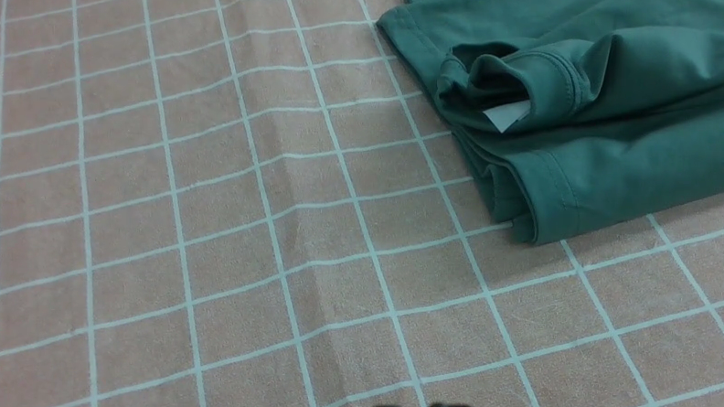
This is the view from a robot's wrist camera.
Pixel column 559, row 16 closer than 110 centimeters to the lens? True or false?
True
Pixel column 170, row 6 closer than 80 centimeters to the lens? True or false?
True
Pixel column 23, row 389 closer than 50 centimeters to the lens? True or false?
True
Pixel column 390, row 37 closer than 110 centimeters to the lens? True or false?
True
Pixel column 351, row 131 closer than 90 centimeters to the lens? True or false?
True
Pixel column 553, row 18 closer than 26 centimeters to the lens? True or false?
False
